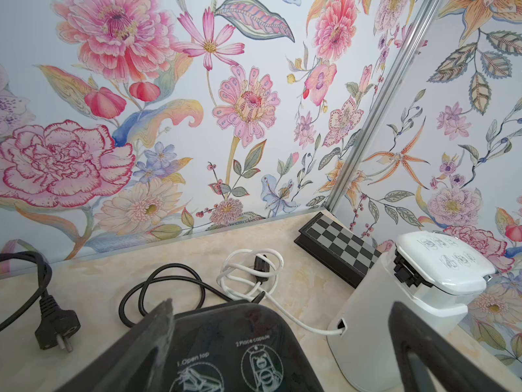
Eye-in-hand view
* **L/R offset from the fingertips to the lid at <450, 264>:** 0.22 m to the right
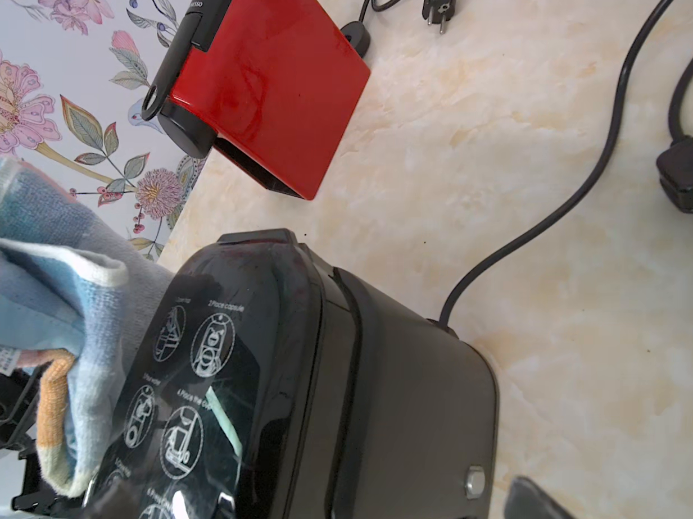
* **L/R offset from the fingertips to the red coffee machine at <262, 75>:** 0.07 m to the left
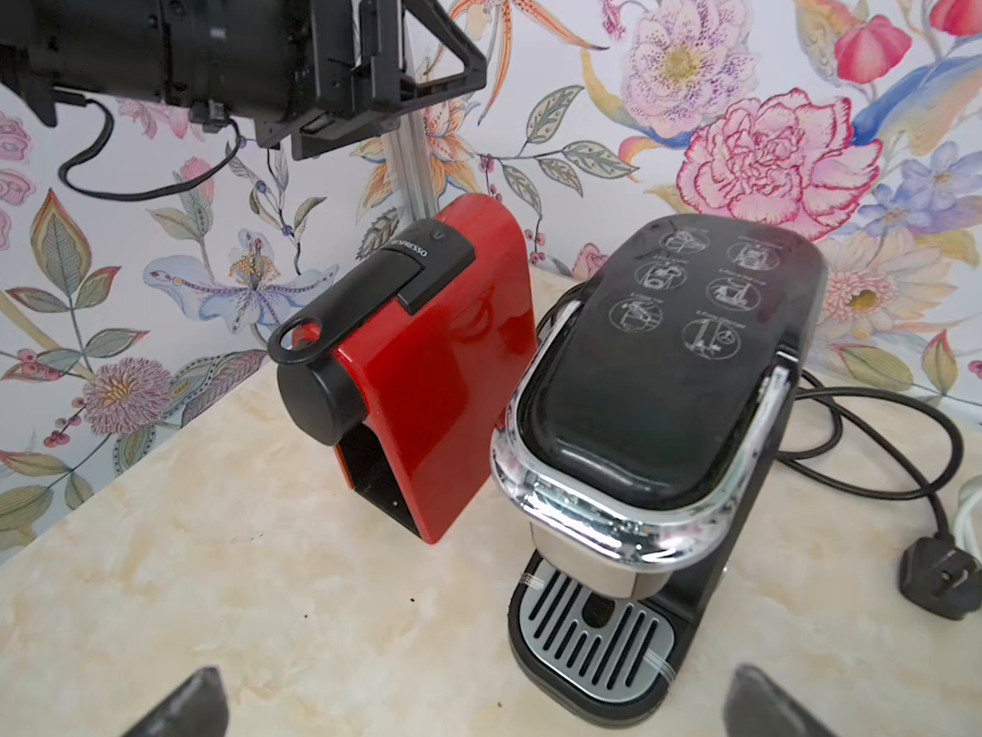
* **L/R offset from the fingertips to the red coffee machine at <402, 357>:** 0.05 m to the left
